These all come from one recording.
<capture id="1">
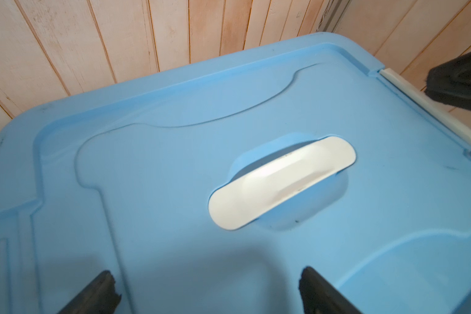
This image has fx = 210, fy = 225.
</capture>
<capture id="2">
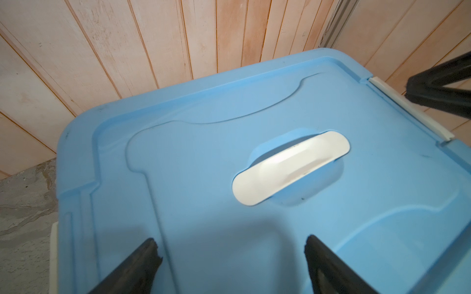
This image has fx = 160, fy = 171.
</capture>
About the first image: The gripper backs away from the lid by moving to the right.
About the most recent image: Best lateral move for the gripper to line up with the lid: left.
